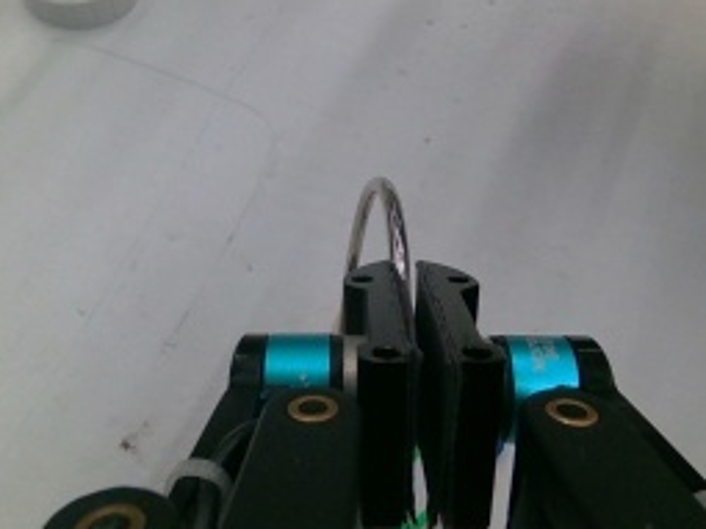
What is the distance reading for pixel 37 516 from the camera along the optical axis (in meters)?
0.212

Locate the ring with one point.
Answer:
(377, 231)

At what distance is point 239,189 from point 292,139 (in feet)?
0.125

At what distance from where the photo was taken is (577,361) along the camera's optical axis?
0.267ft

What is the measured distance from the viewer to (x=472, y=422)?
0.258 feet

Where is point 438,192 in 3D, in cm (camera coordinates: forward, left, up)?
(29.2, -4.1, 3.5)

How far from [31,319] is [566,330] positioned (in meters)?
0.228

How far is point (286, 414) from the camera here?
69 mm

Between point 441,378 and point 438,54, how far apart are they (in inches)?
11.16

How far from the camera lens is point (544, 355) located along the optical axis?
0.270 ft

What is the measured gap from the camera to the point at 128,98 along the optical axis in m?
0.297

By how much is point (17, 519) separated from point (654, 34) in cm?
40.2

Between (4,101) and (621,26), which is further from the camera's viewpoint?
(621,26)

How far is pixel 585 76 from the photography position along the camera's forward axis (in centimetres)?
33.6

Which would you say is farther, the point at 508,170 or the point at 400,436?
the point at 508,170

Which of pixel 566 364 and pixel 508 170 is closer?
pixel 566 364

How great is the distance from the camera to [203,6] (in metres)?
0.328

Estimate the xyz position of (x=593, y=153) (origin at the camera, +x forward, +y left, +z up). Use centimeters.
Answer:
(31.3, -12.4, 5.7)
